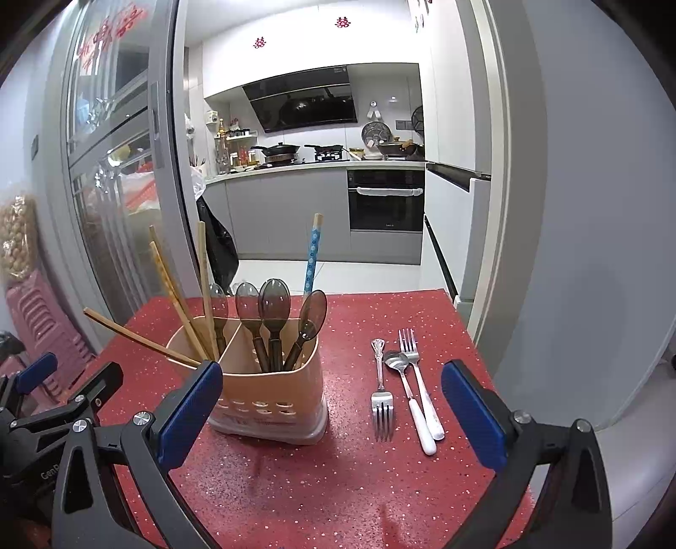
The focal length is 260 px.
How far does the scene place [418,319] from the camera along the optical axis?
0.463 metres

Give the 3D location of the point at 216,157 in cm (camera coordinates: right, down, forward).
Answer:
(-108.1, -124.2, 207.1)

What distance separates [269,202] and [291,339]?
1916 millimetres

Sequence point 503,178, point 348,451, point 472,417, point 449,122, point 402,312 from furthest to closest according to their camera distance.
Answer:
1. point 449,122
2. point 402,312
3. point 503,178
4. point 348,451
5. point 472,417

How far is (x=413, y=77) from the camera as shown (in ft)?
5.274

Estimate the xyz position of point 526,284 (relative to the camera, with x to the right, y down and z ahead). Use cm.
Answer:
(32.0, -0.8, 33.8)

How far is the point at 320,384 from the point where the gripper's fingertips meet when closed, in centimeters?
13.3

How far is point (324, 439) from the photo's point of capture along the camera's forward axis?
272 mm

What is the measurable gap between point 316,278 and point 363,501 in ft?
5.621

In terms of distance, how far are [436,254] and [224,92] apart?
7.418 feet

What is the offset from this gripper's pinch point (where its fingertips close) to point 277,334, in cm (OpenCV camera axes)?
(-5.7, 1.1, 13.6)

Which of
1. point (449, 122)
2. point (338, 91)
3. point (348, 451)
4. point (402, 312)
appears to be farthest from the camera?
point (338, 91)

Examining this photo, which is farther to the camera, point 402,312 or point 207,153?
point 207,153

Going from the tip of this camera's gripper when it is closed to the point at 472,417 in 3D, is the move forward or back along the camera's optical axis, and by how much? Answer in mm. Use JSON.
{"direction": "back", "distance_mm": 54}

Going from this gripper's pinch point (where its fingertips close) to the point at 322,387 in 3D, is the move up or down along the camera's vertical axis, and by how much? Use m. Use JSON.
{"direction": "down", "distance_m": 0.068}

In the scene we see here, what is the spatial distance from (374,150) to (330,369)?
215.9cm

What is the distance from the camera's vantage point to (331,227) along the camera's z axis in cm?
196.6

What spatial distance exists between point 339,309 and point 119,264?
2.547 ft

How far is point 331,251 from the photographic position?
206.0 centimetres

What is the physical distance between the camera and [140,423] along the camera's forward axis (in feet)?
0.188

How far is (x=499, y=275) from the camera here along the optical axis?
0.347m

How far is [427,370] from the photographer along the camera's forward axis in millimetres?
351

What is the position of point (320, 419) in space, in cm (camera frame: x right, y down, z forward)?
(-1.2, 15.0, 27.2)

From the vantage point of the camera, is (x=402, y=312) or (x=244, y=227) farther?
(x=244, y=227)

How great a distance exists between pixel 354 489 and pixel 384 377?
0.171 metres

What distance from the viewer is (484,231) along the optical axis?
1.513 ft

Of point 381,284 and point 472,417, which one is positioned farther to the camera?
point 381,284
